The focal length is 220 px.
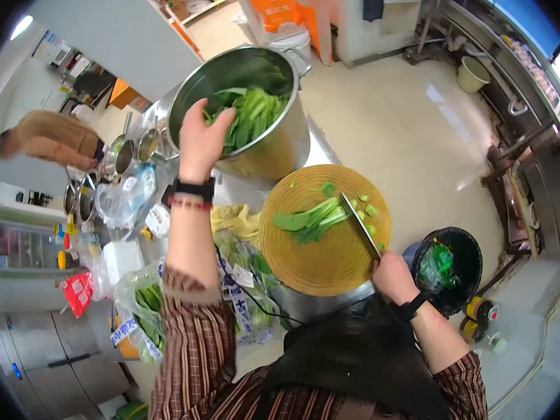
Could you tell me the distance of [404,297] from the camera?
0.330 meters

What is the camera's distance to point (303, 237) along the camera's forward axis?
1.729 feet

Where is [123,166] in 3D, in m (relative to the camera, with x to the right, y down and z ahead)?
(-0.800, -0.229, 0.866)

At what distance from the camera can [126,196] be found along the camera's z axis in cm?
62.9

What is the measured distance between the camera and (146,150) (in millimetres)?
801

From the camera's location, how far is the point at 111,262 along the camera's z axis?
610mm

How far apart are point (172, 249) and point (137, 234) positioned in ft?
2.306

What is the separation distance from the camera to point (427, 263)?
0.946 m

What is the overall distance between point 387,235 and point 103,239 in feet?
4.423

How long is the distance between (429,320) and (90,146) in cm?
196.0

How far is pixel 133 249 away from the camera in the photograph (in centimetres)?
70.2

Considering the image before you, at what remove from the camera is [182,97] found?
0.447 m

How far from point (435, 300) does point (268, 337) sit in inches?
33.34

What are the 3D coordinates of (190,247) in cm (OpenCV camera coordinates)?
(-12.9, 5.4, 28.7)

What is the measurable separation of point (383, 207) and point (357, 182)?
0.312ft

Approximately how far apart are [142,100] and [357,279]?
2.056 m

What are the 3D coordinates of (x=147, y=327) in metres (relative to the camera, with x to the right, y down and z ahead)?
(-0.388, 0.336, 0.466)

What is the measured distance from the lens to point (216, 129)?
292 millimetres
